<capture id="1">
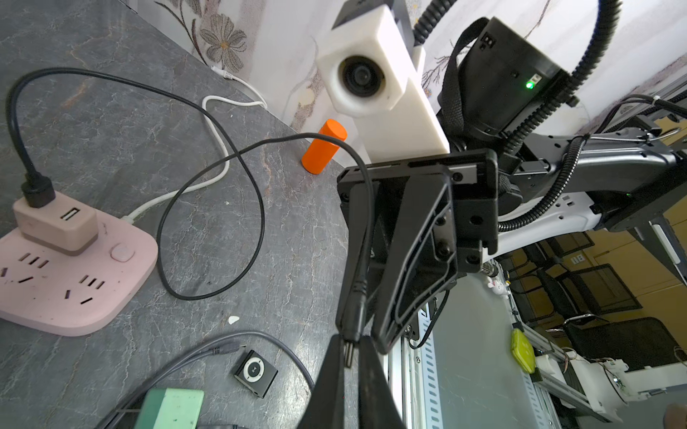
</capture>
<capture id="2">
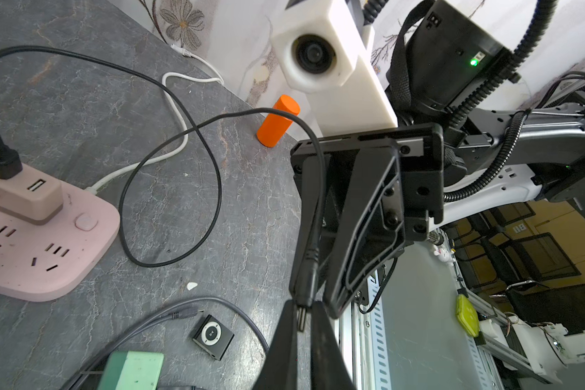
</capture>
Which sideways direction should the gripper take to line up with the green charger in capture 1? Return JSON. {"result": "left"}
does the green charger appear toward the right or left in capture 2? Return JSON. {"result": "left"}
